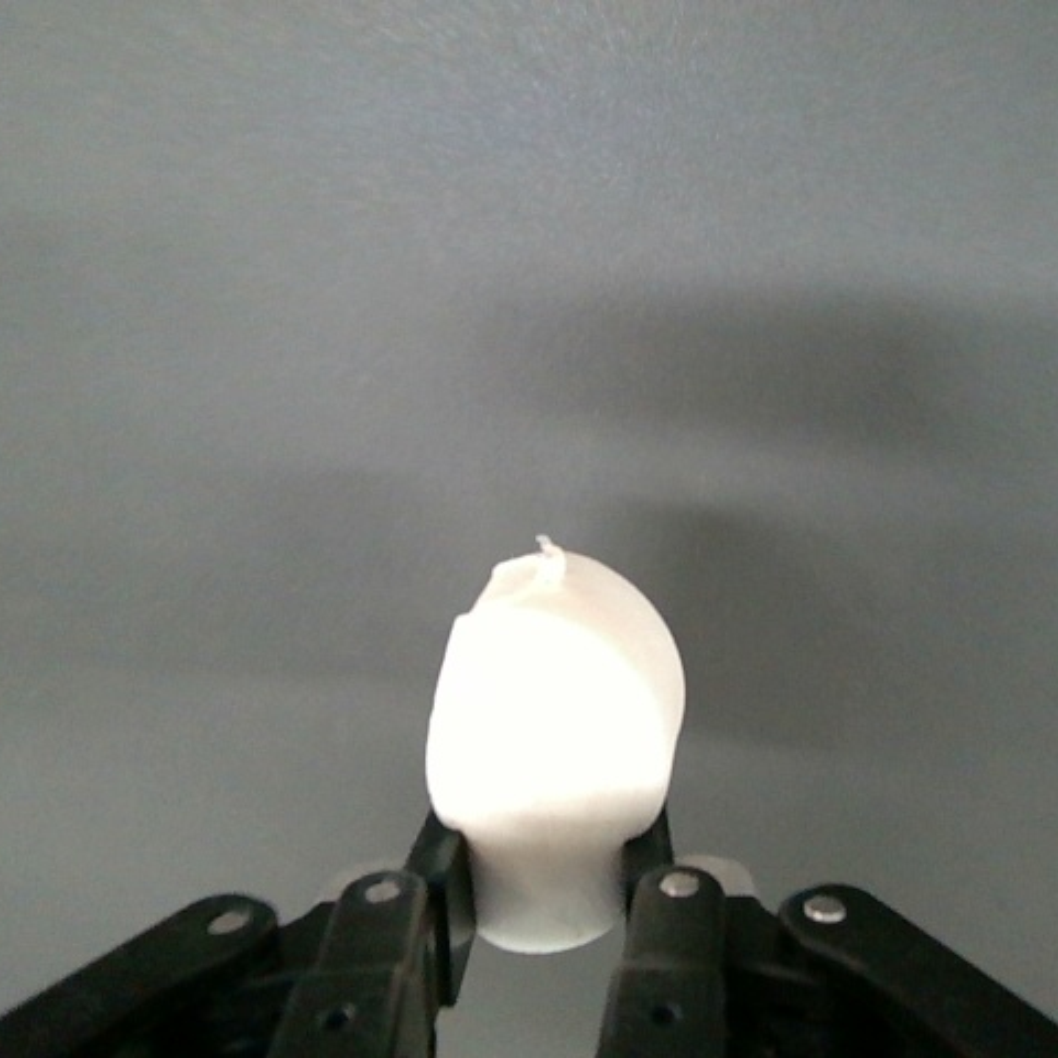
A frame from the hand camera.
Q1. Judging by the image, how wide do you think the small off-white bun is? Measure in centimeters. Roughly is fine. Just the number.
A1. 4

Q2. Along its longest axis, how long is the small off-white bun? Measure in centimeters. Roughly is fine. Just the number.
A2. 7

